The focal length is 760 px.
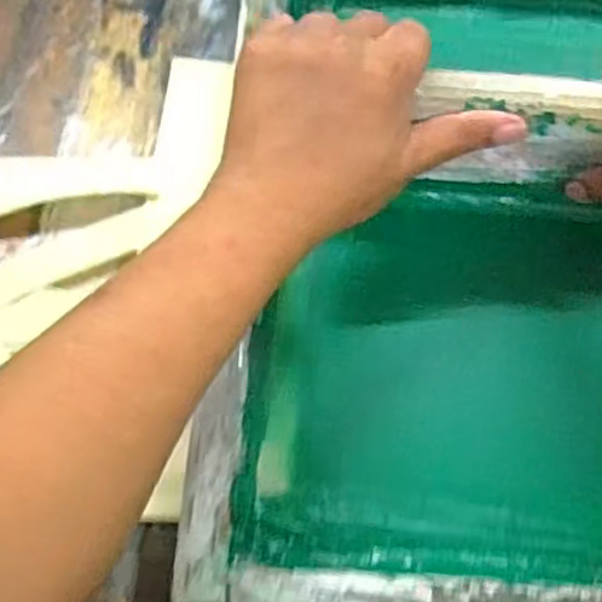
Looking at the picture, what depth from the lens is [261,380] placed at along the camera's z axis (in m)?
0.45

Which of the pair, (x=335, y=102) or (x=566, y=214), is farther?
(x=566, y=214)

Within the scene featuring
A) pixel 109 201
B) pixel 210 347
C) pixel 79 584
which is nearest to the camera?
pixel 79 584

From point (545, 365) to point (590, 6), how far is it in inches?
10.63

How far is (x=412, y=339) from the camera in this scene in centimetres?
44.6

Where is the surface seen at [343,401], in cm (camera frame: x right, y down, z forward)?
(2.5, 5.8, 43.7)

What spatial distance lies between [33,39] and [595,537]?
1.613 ft

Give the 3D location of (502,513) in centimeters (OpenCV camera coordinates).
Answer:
(11.3, 12.0, 41.4)

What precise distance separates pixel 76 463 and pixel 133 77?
334 mm

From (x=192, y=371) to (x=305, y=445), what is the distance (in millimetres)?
124

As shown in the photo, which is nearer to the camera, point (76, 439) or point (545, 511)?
point (76, 439)

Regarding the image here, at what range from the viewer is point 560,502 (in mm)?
413

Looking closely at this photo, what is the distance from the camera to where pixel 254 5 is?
1.685 feet

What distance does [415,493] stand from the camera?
42.1 cm

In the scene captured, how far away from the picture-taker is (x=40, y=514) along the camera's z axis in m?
0.28

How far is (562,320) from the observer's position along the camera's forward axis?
0.44 metres

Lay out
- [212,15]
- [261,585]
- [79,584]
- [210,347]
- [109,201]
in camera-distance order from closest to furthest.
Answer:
1. [79,584]
2. [210,347]
3. [261,585]
4. [109,201]
5. [212,15]

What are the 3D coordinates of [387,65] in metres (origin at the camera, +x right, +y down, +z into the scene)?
(0.041, -0.108, 0.358)

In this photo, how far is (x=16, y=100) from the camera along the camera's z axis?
21.67 inches

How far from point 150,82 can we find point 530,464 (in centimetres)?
35.6

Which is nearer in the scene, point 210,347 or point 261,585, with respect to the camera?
point 210,347

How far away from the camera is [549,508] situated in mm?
413

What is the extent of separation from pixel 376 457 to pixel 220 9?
34.2 centimetres
